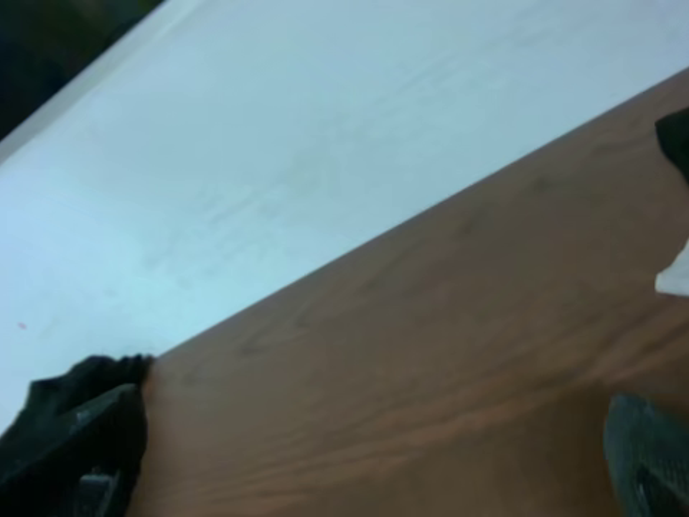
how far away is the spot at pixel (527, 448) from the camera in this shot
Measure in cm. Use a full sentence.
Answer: The distance from the camera to the spot at pixel (527, 448) is 30.3 cm.
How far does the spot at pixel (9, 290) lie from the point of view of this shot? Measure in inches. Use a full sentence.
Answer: The spot at pixel (9, 290) is at a depth of 29.2 in.
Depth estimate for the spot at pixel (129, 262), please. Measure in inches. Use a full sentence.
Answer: The distance from the camera to the spot at pixel (129, 262) is 27.2 in.
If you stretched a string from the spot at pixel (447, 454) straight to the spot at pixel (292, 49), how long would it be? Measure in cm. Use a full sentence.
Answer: The spot at pixel (447, 454) and the spot at pixel (292, 49) are 43.1 cm apart.
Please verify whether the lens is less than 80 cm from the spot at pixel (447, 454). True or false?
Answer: True.
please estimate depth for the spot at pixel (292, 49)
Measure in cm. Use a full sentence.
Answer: Along the camera's viewing axis, the spot at pixel (292, 49) is 51.0 cm out.
